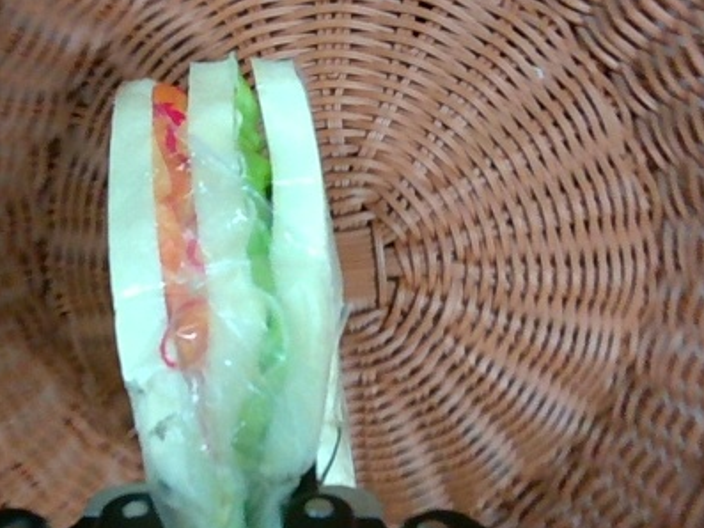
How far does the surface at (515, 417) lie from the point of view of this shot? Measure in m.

0.251 metres

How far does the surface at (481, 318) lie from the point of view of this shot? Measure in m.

0.241 metres

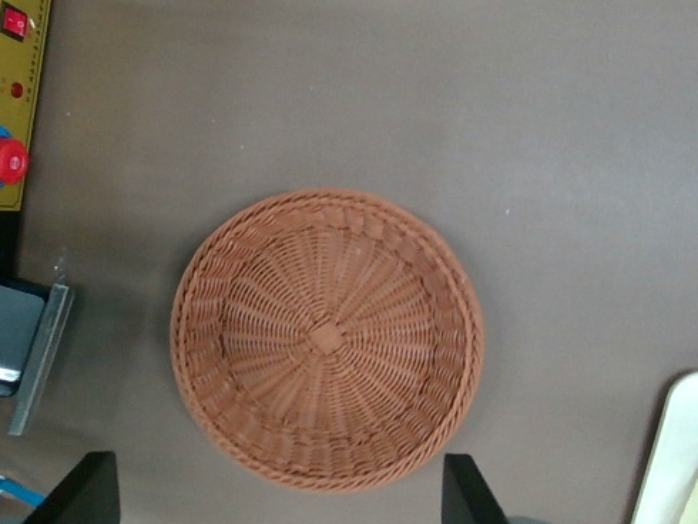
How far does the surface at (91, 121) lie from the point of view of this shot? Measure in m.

0.552 metres

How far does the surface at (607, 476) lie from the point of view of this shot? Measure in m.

0.568 metres

